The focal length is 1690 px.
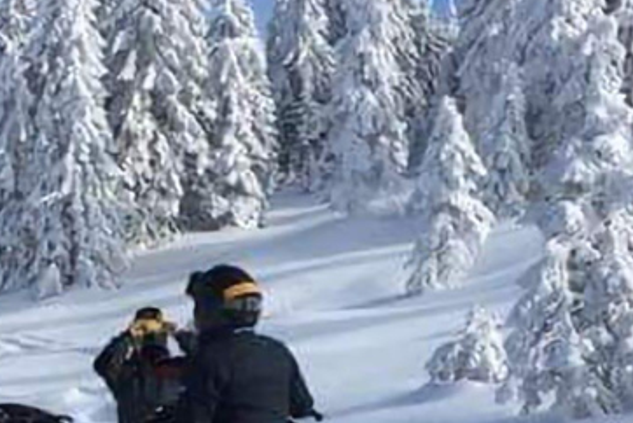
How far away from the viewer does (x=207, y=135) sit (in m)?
55.0

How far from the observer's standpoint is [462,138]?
44485 millimetres

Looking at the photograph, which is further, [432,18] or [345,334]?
[432,18]

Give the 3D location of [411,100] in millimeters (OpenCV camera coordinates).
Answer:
(3638, -4232, 64516)

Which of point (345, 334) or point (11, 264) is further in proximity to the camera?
point (11, 264)

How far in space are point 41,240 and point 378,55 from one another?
49.7 ft

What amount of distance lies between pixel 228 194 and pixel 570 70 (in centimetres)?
1763

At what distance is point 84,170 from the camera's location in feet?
157

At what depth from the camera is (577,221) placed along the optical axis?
19495 millimetres

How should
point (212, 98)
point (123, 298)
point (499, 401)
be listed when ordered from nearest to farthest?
point (499, 401)
point (123, 298)
point (212, 98)

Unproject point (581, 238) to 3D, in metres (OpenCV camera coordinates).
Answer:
(3.10, 0.31, 19.61)

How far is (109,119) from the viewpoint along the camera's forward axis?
51940mm

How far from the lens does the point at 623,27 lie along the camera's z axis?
5312cm

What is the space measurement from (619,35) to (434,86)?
1727cm

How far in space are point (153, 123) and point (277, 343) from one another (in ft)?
145

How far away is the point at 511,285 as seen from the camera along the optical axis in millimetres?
36602

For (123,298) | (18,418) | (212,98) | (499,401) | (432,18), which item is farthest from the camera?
(432,18)

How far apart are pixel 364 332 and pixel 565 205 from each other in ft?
45.8

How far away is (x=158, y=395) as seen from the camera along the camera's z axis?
1104 cm

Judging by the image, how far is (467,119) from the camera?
5451cm

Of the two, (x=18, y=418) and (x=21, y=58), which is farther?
(x=21, y=58)

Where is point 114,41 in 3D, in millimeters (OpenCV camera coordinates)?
(-6179, -5214, 52499)

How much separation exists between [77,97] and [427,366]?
2619 cm
